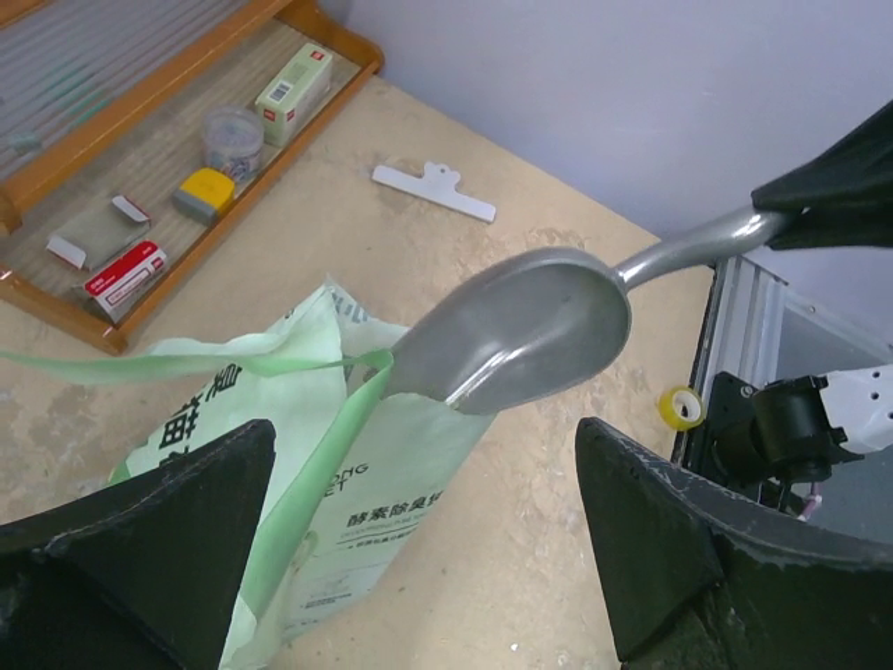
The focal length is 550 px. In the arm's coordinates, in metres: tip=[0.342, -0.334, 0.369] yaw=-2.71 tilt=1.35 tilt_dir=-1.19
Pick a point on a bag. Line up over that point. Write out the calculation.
Bag: pixel (364, 466)
Spot straight below the gripper: (351, 542)
Offset right in the picture ~ -0.001 m
Offset up in the picture ~ 0.029 m
Picture right, in the arm's axes = (cos(yaw), sin(yaw)) = (cos(-2.71), sin(-2.71)) = (-0.908, -0.418)
Picture up, in the arm's axes = (-sin(yaw), cos(yaw)) = (0.418, -0.908)
Move = offset right * picture right + offset up * picture up = -0.001 * (-0.908, -0.418) + 0.029 * (0.418, -0.908) = (0.013, -0.026) m
Goal = tip + move = (0.342, -0.334) + (0.013, -0.026) = (0.355, -0.360) m
Distance to move = sqrt(0.013**2 + (-0.026)**2) = 0.029 m
Already lined up (within 0.02 m)? 0.029 >= 0.02, so no
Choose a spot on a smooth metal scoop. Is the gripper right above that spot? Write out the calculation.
Smooth metal scoop: pixel (535, 324)
Spot straight below the gripper: (351, 542)
Offset right in the picture ~ 0.072 m
Offset up in the picture ~ 0.090 m
Picture right, in the arm's axes = (cos(yaw), sin(yaw)) = (cos(-2.71), sin(-2.71)) = (-0.908, -0.418)
Picture up, in the arm's axes = (-sin(yaw), cos(yaw)) = (0.418, -0.908)
Move = offset right * picture right + offset up * picture up = 0.072 * (-0.908, -0.418) + 0.090 * (0.418, -0.908) = (-0.028, -0.112) m
Goal = tip + move = (0.342, -0.334) + (-0.028, -0.112) = (0.314, -0.446) m
Distance to move = sqrt((-0.028)**2 + (-0.112)**2) = 0.115 m
Lined up (within 0.02 m)? 0.115 >= 0.02, so no
